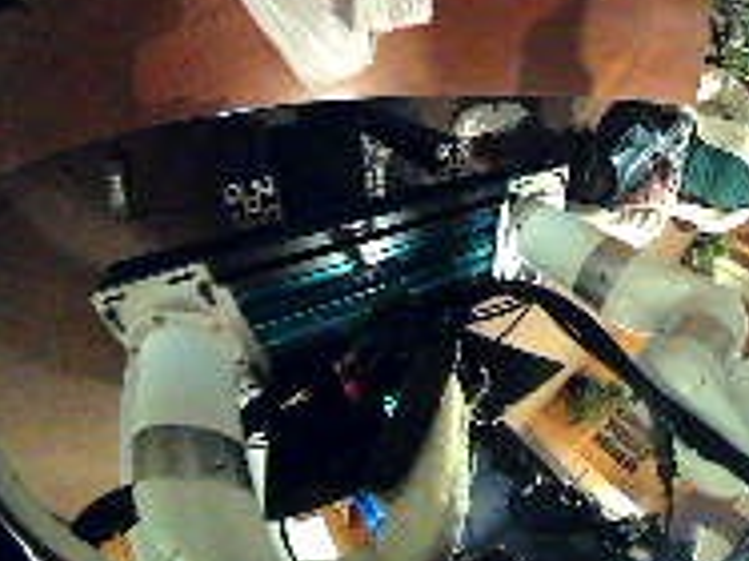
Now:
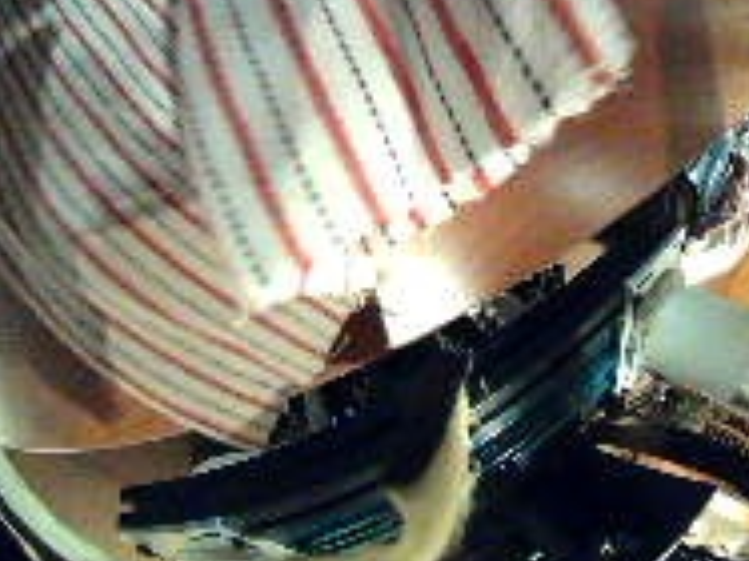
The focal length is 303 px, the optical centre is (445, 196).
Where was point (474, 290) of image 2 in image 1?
[393, 88]
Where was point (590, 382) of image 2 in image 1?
[473, 253]
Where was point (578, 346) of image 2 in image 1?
[463, 210]
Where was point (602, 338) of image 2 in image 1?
[483, 215]
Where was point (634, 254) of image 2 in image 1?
[519, 170]
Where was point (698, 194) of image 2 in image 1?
[616, 177]
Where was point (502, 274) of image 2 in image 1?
[405, 87]
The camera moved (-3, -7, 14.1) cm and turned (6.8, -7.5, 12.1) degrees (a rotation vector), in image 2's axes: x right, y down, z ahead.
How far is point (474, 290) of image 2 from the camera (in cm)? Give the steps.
Match in image 1: (393, 88)
Lens distortion: small
With the camera's turn undone = (393, 88) rotated by (-6.8, 7.5, -12.1) degrees = (417, 137)
Parallax in y = 137 - 290 = -153 px
Pixels from centre = 137 - 196 = -59 px
Depth = (focal length * move down - pixels from centre * move ahead) / parallax = (303 * (-7) - (-59) * 14.1) / (-153) = (-2121 - (-831.9)) / (-153) = -1289.1 / (-153) = 8.4 cm
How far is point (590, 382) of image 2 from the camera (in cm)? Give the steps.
Match in image 1: (473, 253)
Lens distortion: too large to triangulate
Depth ~ 24.1 cm
